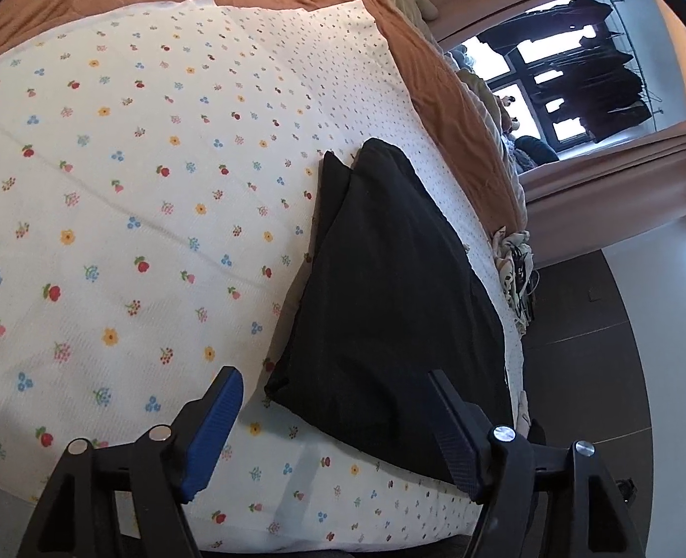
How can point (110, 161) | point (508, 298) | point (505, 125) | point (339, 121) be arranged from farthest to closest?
point (505, 125) > point (508, 298) > point (339, 121) > point (110, 161)

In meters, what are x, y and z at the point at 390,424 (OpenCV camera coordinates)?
(0.034, 0.101, 0.193)

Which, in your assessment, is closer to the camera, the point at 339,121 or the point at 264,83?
the point at 264,83

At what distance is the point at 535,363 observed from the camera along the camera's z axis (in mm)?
1549

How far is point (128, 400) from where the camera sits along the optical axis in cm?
8.8

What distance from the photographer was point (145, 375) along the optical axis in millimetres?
98

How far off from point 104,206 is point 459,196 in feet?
2.655

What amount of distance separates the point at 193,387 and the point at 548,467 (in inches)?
5.31

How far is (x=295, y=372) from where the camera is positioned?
148 mm

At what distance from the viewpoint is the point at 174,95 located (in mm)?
146

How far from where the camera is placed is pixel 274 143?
21.4 centimetres

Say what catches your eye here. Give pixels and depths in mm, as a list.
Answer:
- black garment [381,294]: 230 mm
- flowered sheet [107,204]: 103 mm

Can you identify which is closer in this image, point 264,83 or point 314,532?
point 314,532

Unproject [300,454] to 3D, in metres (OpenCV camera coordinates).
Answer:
(-0.023, 0.098, 0.149)

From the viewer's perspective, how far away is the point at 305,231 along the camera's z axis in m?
0.214

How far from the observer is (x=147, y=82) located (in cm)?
12.9

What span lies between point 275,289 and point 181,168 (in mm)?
88

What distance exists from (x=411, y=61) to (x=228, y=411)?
81.8 centimetres
